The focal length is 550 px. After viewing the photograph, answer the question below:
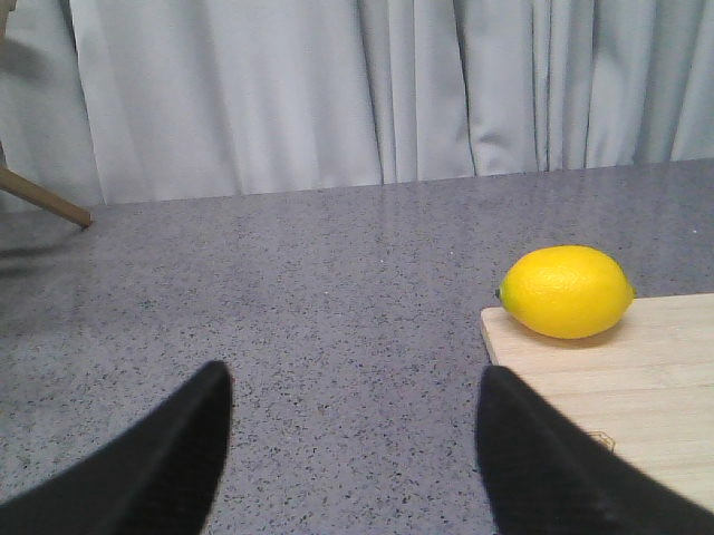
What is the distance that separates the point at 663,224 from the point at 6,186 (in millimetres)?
669

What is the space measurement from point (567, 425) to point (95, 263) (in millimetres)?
602

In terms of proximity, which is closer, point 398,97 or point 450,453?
point 450,453

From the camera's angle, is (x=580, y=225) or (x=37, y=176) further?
(x=37, y=176)

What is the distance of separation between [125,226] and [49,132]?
150 mm

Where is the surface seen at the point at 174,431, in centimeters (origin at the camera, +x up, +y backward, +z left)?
(-2.9, -8.5, 2.8)

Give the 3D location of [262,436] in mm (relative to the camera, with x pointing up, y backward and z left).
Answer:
(-129, -371, 64)

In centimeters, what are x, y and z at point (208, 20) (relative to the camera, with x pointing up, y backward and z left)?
(26.4, -65.2, 17.6)

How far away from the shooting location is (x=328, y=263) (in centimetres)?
56.5

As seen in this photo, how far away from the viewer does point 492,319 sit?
0.43 metres

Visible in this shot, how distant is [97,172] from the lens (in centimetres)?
71.5

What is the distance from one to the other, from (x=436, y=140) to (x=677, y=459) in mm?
476

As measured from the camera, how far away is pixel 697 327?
409 mm

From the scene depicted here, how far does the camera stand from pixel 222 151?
717mm

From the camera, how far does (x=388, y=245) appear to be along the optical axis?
0.59 metres

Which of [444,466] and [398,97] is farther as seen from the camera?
[398,97]

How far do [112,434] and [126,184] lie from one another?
1.384ft

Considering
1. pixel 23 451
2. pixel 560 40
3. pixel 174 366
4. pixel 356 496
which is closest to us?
pixel 356 496

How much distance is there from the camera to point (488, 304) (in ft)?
1.58

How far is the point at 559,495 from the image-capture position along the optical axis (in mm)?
81

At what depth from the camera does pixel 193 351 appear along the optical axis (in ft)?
1.49

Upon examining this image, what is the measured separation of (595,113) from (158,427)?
737 mm

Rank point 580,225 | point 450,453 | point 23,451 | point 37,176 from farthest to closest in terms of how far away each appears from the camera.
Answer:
point 37,176 → point 580,225 → point 23,451 → point 450,453
